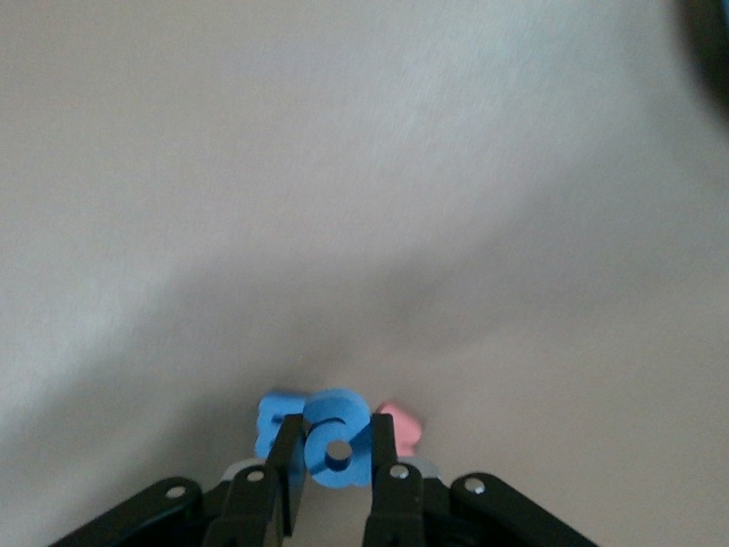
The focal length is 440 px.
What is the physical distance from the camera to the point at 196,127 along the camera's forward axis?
21.4cm

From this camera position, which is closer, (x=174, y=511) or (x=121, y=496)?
(x=174, y=511)

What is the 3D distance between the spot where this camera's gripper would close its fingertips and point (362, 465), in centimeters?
1.6

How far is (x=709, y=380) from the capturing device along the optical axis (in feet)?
0.790

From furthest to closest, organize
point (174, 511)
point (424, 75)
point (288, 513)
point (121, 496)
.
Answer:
point (121, 496) > point (424, 75) > point (288, 513) > point (174, 511)

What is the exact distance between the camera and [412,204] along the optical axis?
0.222m

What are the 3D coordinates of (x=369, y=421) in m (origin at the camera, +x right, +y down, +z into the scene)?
(0.001, 0.051, 0.154)

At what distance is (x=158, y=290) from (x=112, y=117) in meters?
0.087

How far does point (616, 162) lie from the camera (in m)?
0.222

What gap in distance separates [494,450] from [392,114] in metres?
0.187

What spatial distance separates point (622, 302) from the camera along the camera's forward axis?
0.233 metres

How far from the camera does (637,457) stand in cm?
24.6

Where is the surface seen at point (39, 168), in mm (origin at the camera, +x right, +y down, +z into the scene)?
(-162, -53, 215)

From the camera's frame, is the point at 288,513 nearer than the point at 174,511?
No

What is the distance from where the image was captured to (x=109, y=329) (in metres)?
0.227

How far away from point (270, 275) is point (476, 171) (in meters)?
0.117

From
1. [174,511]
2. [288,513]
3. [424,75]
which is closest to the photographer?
[174,511]

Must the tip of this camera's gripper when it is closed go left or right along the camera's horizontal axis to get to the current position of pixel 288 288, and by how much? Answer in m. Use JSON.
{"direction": "left", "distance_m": 0.029}

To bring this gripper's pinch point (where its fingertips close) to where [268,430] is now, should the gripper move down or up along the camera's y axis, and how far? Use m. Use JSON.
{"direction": "down", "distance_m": 0.020}

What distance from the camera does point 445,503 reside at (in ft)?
0.362

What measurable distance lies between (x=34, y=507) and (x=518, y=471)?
0.267 metres

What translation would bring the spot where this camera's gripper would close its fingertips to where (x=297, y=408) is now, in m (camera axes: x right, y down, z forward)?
(-0.025, 0.009, 0.063)

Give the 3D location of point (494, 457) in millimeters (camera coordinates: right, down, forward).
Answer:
(71, 101, 243)

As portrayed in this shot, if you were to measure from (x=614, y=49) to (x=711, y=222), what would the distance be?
0.338 ft

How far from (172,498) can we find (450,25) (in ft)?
0.728

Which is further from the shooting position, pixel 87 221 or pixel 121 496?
pixel 121 496

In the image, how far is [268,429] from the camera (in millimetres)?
228
